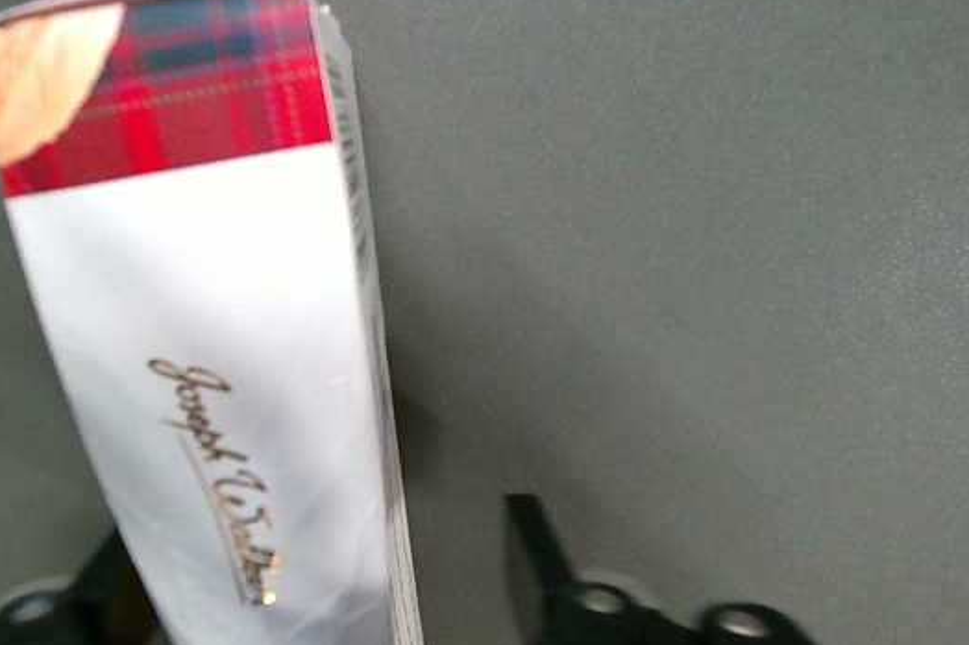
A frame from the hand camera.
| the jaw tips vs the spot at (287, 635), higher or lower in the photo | Higher |
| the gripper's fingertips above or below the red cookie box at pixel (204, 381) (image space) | Below |
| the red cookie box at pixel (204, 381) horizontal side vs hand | Left |
